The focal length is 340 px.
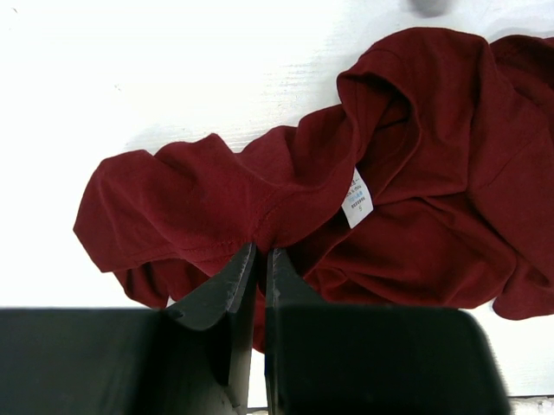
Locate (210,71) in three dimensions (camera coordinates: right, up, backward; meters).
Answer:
(-0.052, 0.116, -0.276)

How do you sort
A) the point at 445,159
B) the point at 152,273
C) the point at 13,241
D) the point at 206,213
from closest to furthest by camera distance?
the point at 206,213, the point at 445,159, the point at 152,273, the point at 13,241

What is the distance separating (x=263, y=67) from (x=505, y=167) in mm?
197

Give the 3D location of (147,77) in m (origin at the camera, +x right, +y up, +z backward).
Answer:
(-0.105, 0.112, -0.279)

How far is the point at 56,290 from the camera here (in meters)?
0.327

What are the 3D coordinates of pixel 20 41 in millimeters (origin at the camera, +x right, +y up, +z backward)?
(-209, 141, -276)

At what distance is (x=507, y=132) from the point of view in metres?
0.236

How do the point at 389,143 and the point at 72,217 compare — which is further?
the point at 72,217

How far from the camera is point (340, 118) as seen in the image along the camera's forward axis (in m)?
0.245

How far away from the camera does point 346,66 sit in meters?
0.272

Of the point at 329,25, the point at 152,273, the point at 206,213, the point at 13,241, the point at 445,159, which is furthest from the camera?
the point at 13,241

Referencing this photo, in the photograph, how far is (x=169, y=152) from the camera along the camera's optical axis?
252mm

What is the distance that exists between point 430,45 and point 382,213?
12.4 cm

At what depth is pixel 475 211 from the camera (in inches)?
10.03

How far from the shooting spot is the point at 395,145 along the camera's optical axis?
0.256 meters

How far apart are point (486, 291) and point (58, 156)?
37.6cm

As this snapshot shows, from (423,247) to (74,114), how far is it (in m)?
0.311

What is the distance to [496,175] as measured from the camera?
9.51 inches

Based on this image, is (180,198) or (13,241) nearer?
(180,198)

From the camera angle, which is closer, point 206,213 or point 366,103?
point 206,213

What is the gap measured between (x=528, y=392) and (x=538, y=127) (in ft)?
0.881

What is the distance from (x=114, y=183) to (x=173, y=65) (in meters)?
0.109

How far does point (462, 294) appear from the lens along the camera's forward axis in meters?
0.266
